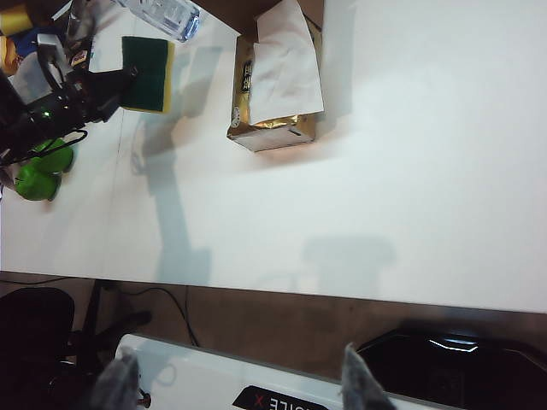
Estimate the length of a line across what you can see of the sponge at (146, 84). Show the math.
Actual span ≈ 10.0 cm
Endpoints: (146, 111), (148, 38)
Span in pixels = √((148 − 146)² + (111 − 38)²) = 73 px
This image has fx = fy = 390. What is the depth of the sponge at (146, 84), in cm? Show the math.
Depth = focal length × actual span ÷ span in pixels = 390 × 10.0 ÷ 73 = 53.4 cm
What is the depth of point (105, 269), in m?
0.70
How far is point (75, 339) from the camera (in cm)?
188.4
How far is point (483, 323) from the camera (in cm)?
99.2
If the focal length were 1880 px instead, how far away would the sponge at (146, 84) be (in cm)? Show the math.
Depth = focal length × actual span ÷ span in pixels = 1880 × 10.0 ÷ 73 = 257.5 cm
